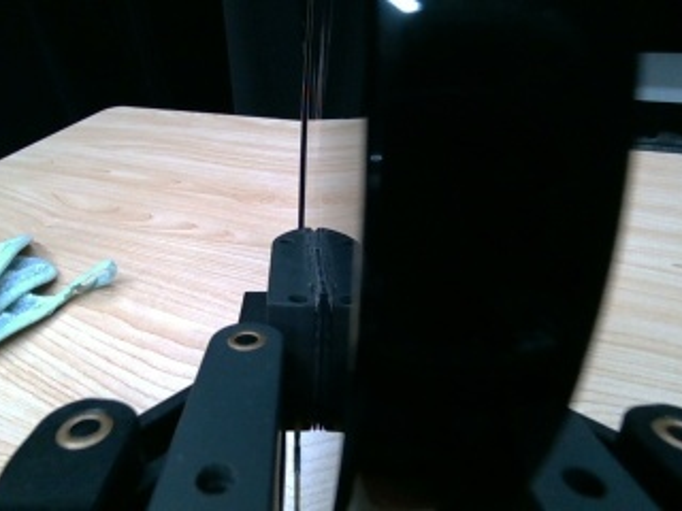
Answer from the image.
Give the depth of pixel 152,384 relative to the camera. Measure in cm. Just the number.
25.1
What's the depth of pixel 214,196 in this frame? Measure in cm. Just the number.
41.7
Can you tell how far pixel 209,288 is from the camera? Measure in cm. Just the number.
31.5
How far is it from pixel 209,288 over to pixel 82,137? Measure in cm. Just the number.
39.4
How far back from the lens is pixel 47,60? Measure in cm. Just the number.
113.7
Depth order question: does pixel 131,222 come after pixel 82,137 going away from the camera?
No
